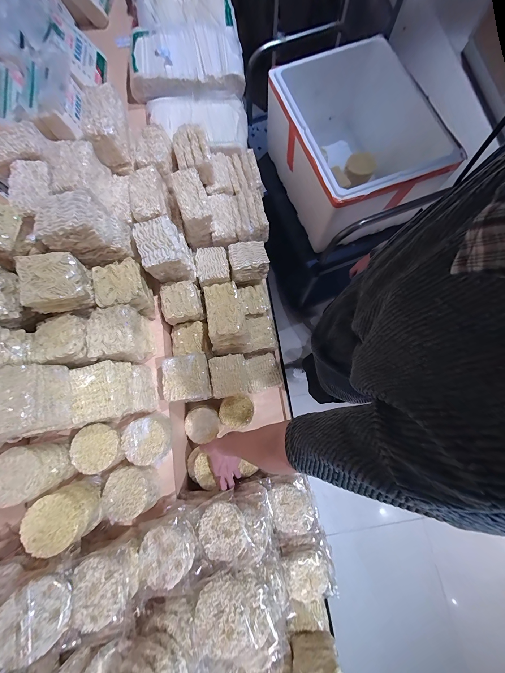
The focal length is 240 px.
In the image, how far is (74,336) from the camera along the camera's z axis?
0.570 metres

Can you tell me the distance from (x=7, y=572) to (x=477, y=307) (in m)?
0.864

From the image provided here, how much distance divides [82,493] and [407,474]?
0.687m

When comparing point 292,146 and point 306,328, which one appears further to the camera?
point 306,328

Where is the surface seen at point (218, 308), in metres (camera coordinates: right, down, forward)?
(-0.105, -0.087, 0.742)

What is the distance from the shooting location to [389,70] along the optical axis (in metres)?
0.856

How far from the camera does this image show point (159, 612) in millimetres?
531

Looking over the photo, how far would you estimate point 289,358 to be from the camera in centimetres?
159.8

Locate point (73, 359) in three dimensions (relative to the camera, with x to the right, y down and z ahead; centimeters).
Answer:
(-43.2, 5.6, 58.5)

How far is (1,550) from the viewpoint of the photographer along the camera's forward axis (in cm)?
55.0

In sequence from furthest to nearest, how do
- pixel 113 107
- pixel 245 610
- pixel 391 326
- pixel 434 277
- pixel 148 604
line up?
pixel 113 107, pixel 148 604, pixel 245 610, pixel 391 326, pixel 434 277

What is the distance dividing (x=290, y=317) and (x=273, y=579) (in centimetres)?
128.6

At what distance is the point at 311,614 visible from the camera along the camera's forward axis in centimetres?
66.0

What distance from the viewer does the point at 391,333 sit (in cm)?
26.0

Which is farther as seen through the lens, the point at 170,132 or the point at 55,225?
the point at 170,132

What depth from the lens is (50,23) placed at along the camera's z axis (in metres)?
0.801

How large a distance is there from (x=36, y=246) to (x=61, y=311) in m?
0.169

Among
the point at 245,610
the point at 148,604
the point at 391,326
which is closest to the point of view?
the point at 391,326

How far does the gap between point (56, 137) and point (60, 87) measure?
0.131 metres

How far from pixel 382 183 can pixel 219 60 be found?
774 millimetres

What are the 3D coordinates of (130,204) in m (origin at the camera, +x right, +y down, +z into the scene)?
(-0.355, -0.386, 0.706)

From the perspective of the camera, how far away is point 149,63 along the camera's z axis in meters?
0.865

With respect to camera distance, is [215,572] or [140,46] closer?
[215,572]
